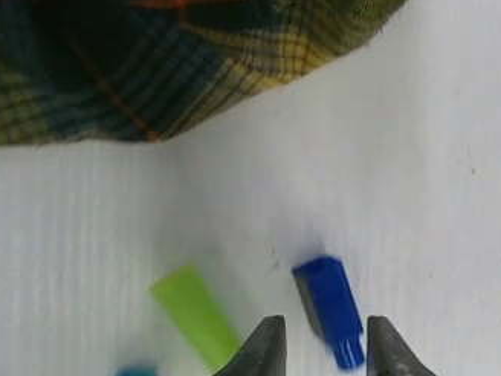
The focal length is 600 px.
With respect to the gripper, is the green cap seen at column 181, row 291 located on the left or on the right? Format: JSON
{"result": "left"}

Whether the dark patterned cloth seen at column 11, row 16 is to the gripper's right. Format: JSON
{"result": false}

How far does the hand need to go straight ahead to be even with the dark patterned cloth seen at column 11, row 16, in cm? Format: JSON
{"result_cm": 2.4}

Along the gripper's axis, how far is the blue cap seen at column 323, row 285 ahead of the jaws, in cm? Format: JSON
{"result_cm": 1.7}

